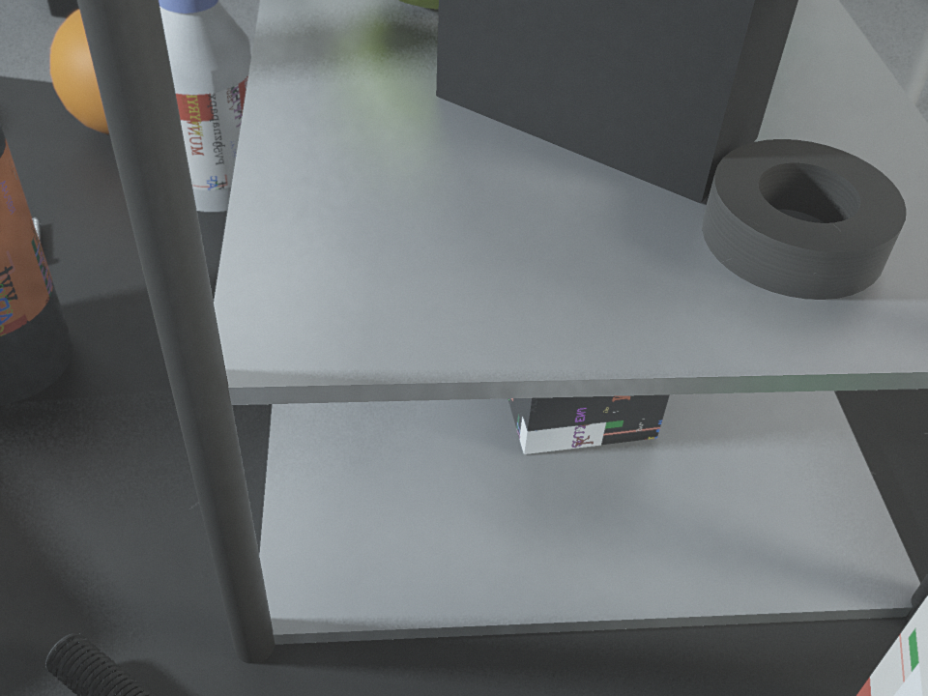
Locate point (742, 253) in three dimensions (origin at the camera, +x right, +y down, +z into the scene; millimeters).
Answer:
(87, -29, 309)

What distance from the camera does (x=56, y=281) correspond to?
20.02 inches

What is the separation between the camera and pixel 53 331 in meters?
0.450

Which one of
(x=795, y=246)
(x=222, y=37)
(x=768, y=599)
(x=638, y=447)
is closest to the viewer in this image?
(x=795, y=246)

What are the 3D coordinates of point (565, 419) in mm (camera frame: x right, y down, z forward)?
(43, 30, 420)

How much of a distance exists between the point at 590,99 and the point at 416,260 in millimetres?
87

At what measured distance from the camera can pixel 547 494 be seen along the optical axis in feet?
1.375

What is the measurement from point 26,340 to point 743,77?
31.6 cm

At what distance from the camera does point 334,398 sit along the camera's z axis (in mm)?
278

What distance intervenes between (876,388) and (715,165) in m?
0.092

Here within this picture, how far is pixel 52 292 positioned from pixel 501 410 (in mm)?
209

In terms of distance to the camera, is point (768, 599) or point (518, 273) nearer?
point (518, 273)

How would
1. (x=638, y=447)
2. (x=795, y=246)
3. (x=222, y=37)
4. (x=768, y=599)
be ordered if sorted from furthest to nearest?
(x=222, y=37) → (x=638, y=447) → (x=768, y=599) → (x=795, y=246)

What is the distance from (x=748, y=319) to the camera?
0.301 m

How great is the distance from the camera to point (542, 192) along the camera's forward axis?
342 mm

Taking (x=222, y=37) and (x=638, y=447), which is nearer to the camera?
(x=638, y=447)

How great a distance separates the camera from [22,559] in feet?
1.293

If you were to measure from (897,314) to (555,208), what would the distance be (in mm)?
113

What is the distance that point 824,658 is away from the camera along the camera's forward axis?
379 millimetres

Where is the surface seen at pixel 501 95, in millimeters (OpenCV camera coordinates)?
(14, -92, 363)

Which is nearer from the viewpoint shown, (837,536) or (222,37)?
(837,536)

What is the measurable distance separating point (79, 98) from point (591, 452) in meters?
0.351

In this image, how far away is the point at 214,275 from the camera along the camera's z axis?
1.696 ft
